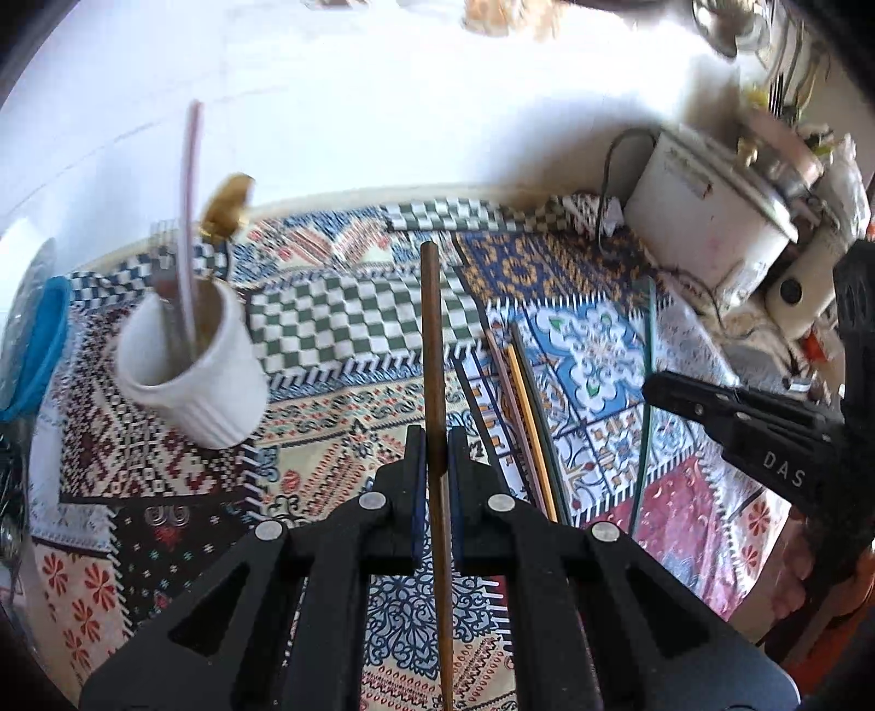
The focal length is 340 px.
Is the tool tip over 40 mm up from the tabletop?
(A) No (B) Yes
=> (B) Yes
